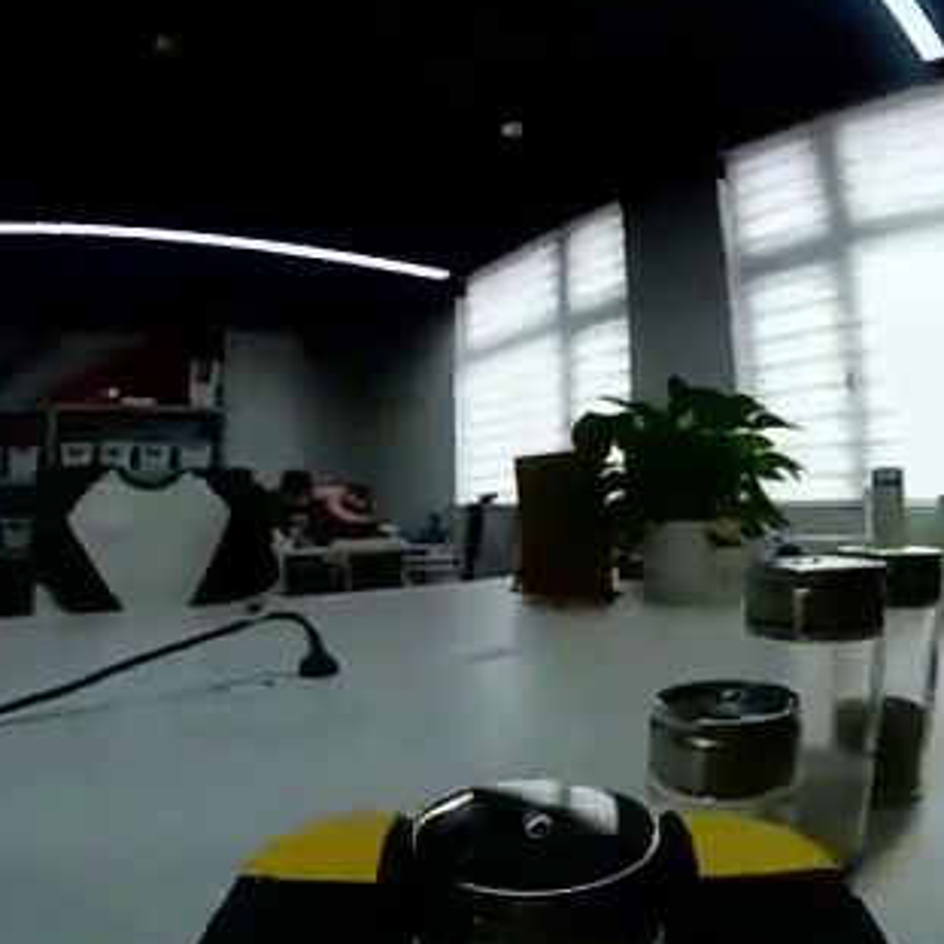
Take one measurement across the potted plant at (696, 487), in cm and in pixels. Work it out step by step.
Actual size ~ 30.8 cm
Edge pixels: (610, 526), (779, 451)
Size in the image = sqrt((779 - 610)**2 + (526 - 451)**2) = 185 px
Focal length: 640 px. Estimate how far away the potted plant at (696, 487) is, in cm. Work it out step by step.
Distance from the camera = focal length * actual size / size in the image = 640 * 30.8 / 185 = 106.6 cm
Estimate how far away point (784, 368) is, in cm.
264.3
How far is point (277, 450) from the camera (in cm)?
502.6
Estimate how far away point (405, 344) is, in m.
5.117
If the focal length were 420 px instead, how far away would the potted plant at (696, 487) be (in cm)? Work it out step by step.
Distance from the camera = focal length * actual size / size in the image = 420 * 30.8 / 185 = 69.9 cm
